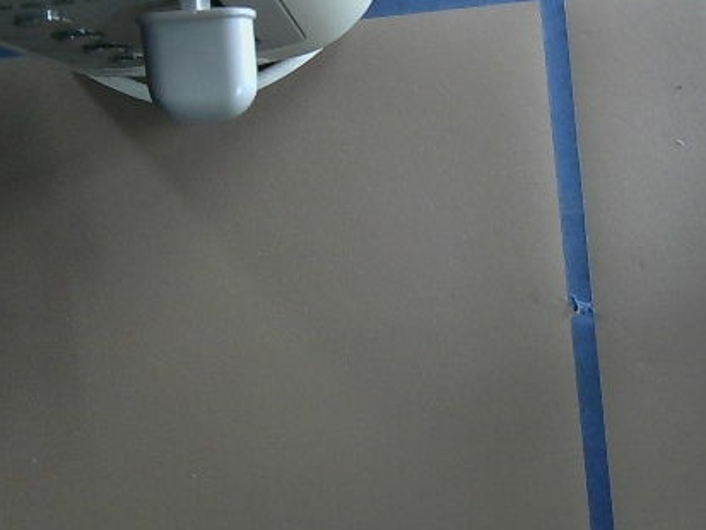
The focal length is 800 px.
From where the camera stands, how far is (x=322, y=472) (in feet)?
1.127

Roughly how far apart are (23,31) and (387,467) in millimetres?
219

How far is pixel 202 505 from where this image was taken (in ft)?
1.144

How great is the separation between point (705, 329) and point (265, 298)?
18.5 cm

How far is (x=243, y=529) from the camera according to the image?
34.8 cm

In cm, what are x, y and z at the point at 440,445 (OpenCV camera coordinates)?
(3.7, 7.7, 33.9)

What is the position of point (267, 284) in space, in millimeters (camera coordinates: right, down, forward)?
(-36, 8, 338)

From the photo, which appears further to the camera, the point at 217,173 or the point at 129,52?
the point at 217,173

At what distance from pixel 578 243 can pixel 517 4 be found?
10.2 cm

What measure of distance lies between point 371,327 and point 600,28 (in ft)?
0.513

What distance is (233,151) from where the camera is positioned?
334mm

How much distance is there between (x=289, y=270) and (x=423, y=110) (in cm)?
8.7

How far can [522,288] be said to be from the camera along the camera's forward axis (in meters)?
0.330

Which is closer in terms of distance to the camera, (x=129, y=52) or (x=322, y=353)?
(x=129, y=52)

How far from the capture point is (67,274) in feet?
1.129

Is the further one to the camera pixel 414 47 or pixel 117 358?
pixel 117 358

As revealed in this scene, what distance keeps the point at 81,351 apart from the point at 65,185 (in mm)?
70

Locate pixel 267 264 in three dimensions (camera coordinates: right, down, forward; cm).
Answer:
(-3.6, 0.0, 33.7)

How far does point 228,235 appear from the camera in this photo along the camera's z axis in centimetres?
33.8

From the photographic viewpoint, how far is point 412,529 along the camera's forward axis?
0.343m

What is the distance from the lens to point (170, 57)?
19.5 cm

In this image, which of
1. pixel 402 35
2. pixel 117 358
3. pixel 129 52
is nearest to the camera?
pixel 129 52

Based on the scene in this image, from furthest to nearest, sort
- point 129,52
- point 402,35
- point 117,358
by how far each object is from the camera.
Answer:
point 117,358 > point 402,35 > point 129,52
